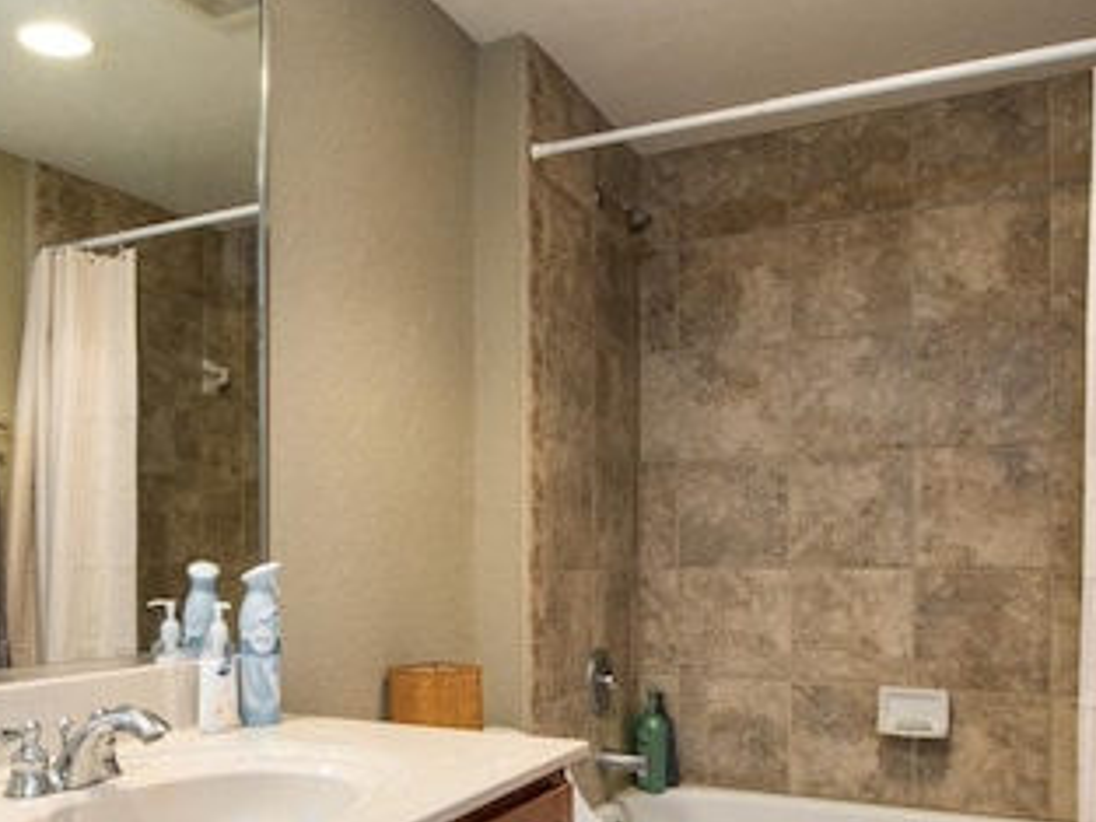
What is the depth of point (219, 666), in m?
1.651
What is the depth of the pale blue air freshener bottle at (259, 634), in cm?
168.7
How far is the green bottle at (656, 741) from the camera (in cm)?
303.1
